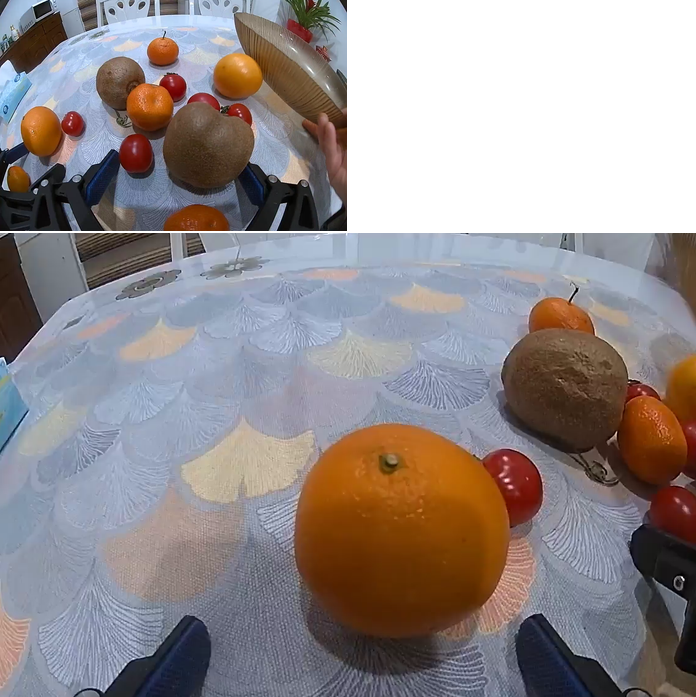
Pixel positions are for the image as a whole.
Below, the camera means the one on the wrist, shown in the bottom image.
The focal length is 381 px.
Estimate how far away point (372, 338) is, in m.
0.204
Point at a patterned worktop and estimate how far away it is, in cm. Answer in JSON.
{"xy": [215, 406], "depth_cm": 17.0}
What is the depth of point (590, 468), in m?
0.149
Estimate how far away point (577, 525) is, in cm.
13.3
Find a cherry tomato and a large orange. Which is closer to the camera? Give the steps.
Cherry tomato: pixel (516, 485), depth ≈ 11.9 cm
Large orange: pixel (402, 529), depth ≈ 7.6 cm
Comparison: 7.6 < 11.9
Answer: large orange
